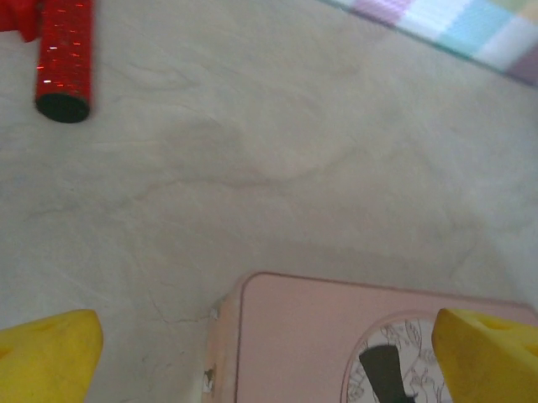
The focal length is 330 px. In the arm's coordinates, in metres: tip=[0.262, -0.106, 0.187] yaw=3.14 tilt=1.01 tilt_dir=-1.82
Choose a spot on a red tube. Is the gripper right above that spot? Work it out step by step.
Red tube: at (64, 67)
Spot straight below the gripper: (180, 362)
Gap right in the image ≈ -0.121 m
Gap up in the image ≈ 0.207 m
Image right, in the arm's axes = (cos(yaw), sin(yaw)) = (cos(3.14), sin(3.14)) = (-1.000, 0.002)
Image up, in the arm's axes = (-sin(yaw), cos(yaw)) = (-0.002, -1.000)
Move = gap right × image right + gap up × image up = -0.121 × (-1.000, 0.002) + 0.207 × (-0.002, -1.000) = (0.121, -0.207) m
Target = tip + move = (0.262, -0.106) + (0.121, -0.207) = (0.383, -0.313) m
Distance to move = √(0.121² + (-0.207)²) = 0.240 m
Lined up (within 0.02 m)? 0.240 ≥ 0.02, so no
